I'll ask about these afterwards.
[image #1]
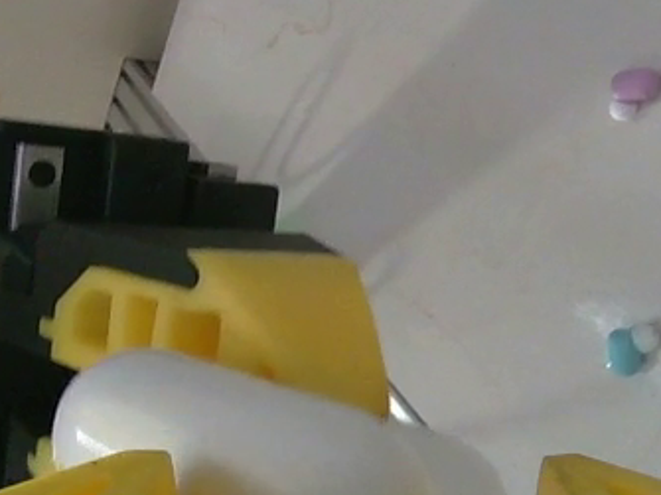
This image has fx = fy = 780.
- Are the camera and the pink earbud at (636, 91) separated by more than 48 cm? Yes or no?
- No.
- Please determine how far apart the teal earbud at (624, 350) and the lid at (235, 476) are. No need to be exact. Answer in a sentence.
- I'd say 29 cm.
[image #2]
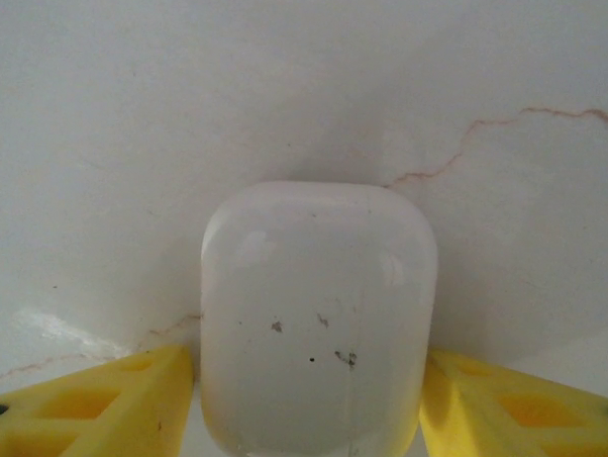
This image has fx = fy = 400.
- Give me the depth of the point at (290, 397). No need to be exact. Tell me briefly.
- Depth: 7 cm.
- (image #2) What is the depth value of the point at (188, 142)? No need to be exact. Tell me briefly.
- Looks like 8 cm.
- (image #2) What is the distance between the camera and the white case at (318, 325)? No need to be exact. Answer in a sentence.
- It's roughly 7 cm from the lens.
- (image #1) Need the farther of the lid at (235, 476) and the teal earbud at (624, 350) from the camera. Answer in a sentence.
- The teal earbud is the more distant one.
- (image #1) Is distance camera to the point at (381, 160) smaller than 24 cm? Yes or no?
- No.
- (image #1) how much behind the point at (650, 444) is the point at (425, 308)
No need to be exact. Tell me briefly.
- By about 11 cm.
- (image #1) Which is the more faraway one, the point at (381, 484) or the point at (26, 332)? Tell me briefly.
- The point at (26, 332), by depth.
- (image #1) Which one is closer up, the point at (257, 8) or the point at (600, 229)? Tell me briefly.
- The point at (600, 229).
